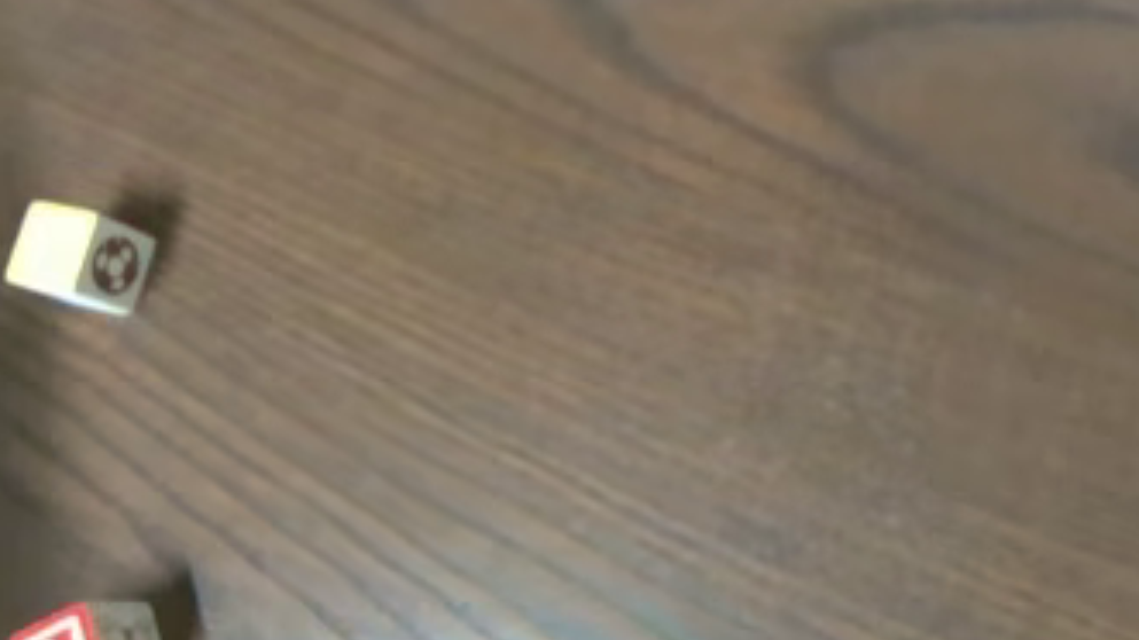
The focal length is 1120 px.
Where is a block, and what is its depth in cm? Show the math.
Location: (80, 259)
Opposite edges: (67, 299), (97, 215)
Apparent size = √((97 − 67)² + (299 − 215)²) = 89 px
Real size ≈ 3.1 cm
Distance from the camera = focal length × real size ÷ apparent size = 1120 × 3.1 ÷ 89 = 39.0 cm
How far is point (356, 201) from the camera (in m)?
0.395
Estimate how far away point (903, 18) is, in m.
0.362
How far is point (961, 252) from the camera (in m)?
0.339
